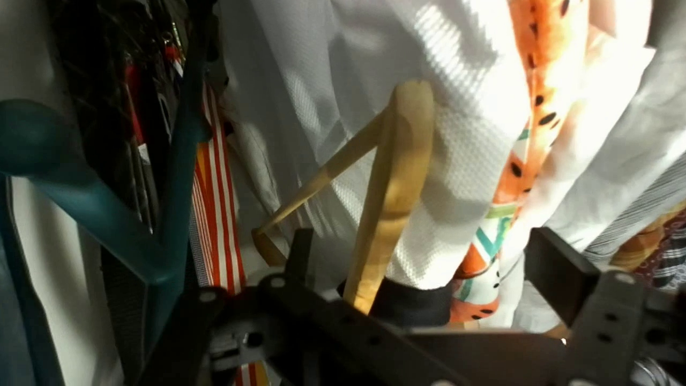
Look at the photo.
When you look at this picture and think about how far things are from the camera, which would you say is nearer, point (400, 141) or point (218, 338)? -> Point (218, 338)
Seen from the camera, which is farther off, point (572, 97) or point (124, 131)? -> Point (124, 131)
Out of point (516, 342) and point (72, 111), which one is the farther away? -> Point (72, 111)
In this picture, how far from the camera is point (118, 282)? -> 271 mm
